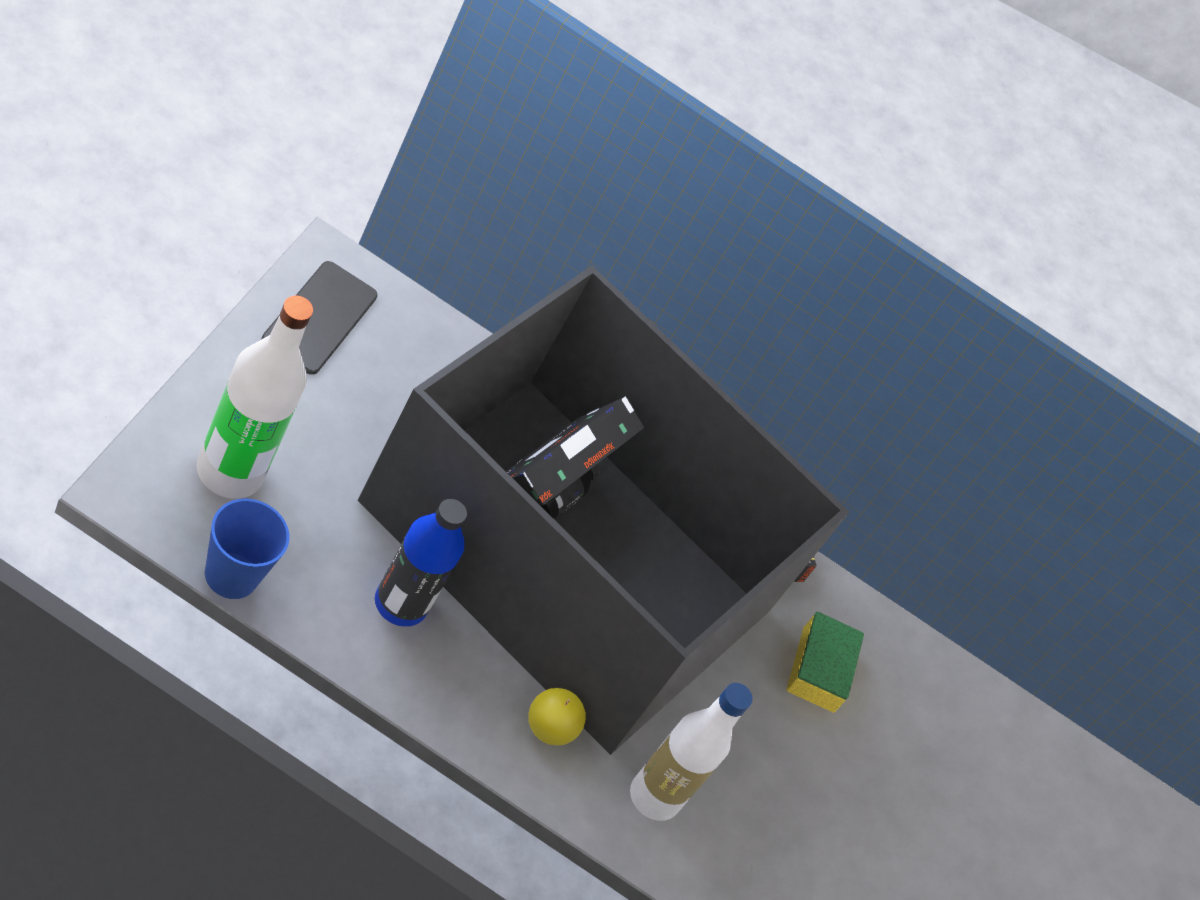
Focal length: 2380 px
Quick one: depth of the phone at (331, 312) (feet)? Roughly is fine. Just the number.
9
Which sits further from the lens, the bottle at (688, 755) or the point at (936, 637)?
point at (936, 637)
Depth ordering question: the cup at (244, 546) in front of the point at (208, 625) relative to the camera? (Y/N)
Y.
